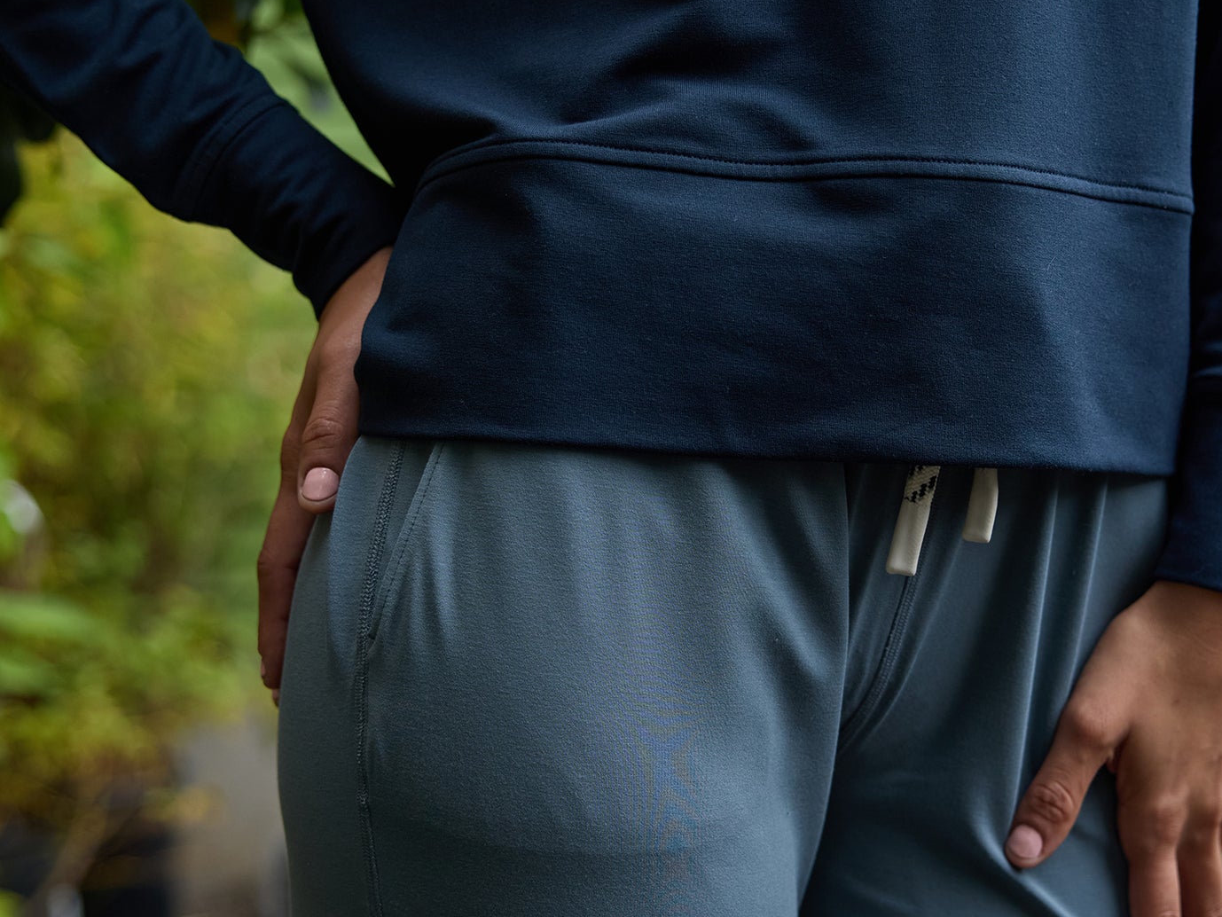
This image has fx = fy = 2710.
Query: I need to know: is the sweatshirt hem near (782, 315) over 2000 millimeters from the camera?
Result: No
Query: The spot at (630, 797) is how far from the camera? Reply in plain English.
Result: Measured from the camera, the spot at (630, 797) is 1013 millimeters away.
Query: At what distance from the camera does the spot at (865, 53) appear? Reply in plain English.
Result: In camera coordinates, the spot at (865, 53) has a depth of 1036 millimeters.
Query: What's the range from the camera to the spot at (441, 303)? Reply in plain English.
Result: The spot at (441, 303) sits 1043 millimeters from the camera.
Query: What's the camera's distance to the spot at (897, 461)? Reply in plain English.
Result: The spot at (897, 461) has a depth from the camera of 1033 millimeters.
